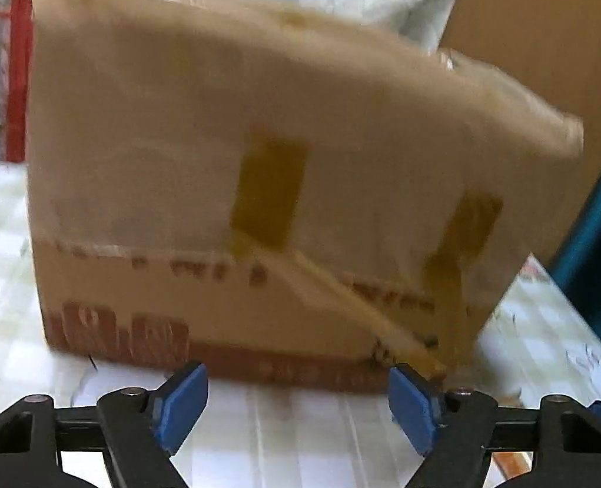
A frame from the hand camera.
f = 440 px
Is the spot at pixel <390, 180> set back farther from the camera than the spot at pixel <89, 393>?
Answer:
No.
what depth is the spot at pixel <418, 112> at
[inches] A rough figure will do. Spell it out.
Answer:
Eight inches.
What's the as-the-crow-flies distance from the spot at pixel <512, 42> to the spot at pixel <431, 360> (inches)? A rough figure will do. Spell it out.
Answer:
Twenty inches.
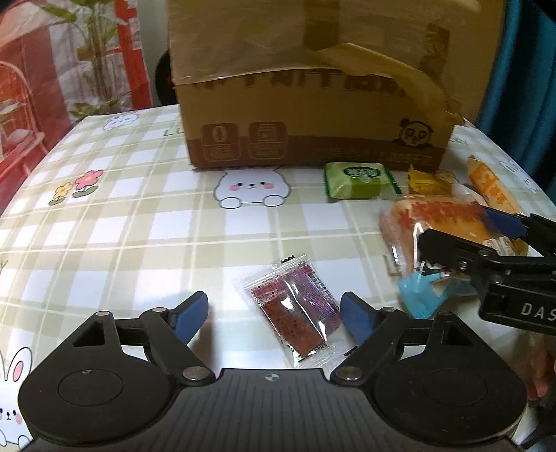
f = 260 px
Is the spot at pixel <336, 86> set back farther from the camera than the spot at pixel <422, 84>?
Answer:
Yes.
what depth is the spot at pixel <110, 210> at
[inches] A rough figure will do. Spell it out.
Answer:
Nine inches.
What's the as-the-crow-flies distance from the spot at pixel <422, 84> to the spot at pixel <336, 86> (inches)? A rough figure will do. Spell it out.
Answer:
Three inches.
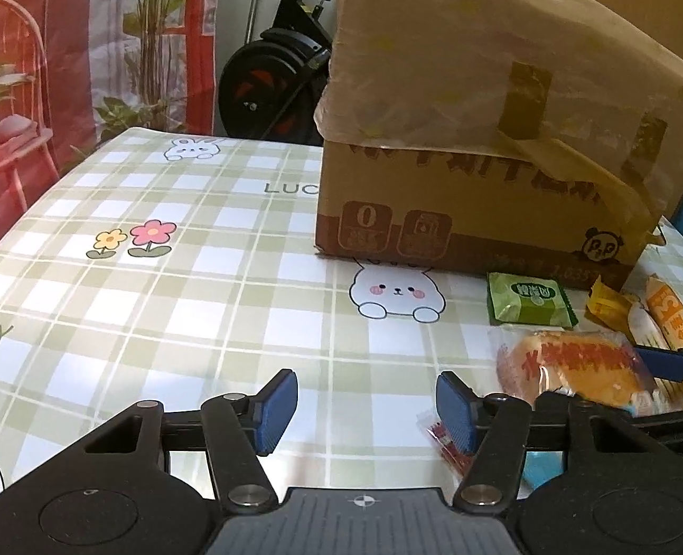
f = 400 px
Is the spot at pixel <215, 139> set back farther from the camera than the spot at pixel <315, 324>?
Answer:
Yes.
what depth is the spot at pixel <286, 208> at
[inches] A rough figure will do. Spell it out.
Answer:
Fourteen inches.
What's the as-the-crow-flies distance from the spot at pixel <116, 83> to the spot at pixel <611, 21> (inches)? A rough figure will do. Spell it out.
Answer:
Thirty-eight inches.
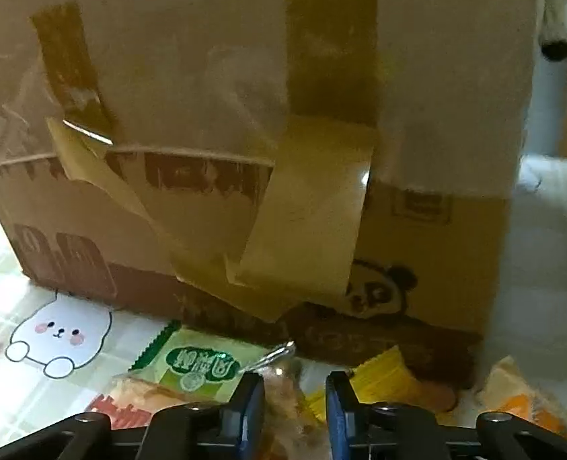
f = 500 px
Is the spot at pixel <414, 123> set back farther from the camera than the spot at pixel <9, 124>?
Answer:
No.
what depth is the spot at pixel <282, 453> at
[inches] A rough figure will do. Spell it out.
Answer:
Six inches.
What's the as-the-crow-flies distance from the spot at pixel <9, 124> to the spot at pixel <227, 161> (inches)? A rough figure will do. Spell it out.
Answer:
Five inches.
